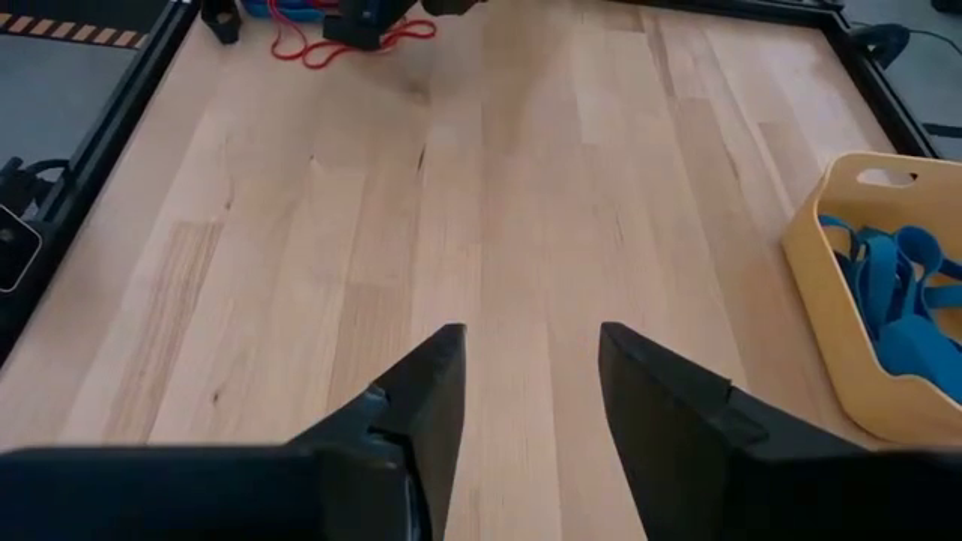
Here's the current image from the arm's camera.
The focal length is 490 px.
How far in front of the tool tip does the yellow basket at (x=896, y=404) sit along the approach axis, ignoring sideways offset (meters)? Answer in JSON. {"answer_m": 0.146}
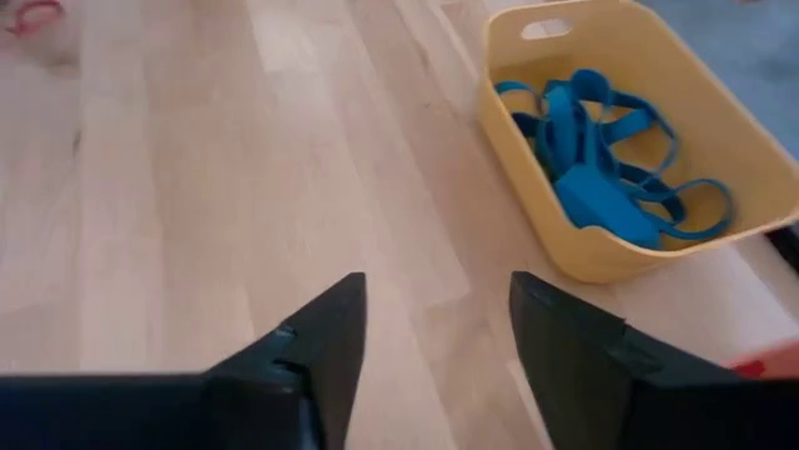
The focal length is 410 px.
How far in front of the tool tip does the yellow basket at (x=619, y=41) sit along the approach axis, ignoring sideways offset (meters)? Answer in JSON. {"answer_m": 0.256}
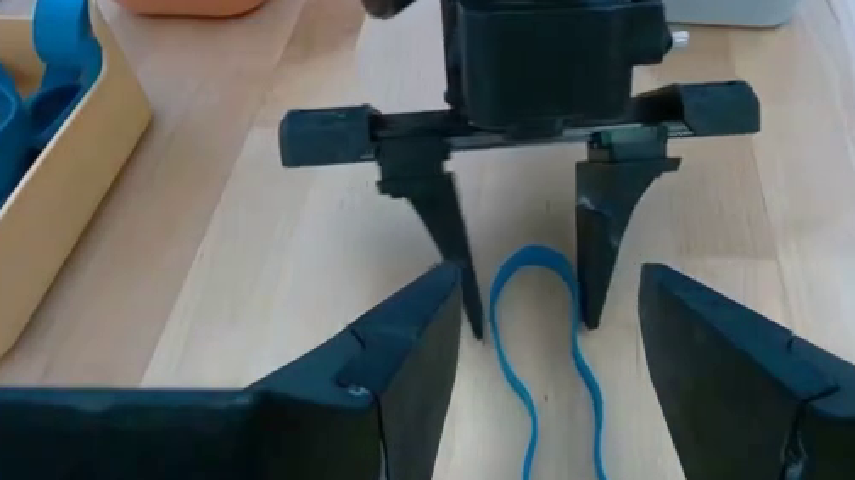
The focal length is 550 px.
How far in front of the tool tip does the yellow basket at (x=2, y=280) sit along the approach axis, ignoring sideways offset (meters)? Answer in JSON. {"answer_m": 0.110}
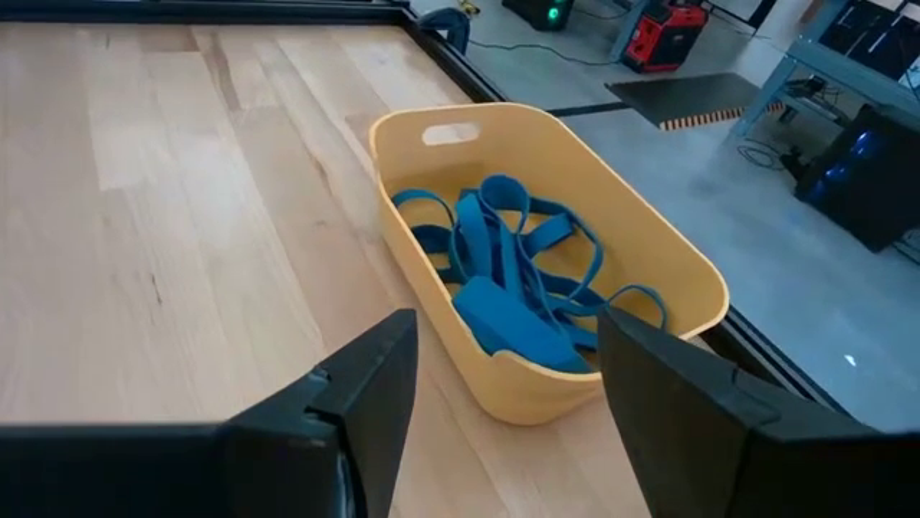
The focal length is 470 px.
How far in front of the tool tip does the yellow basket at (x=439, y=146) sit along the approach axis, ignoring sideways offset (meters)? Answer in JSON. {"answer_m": 0.239}
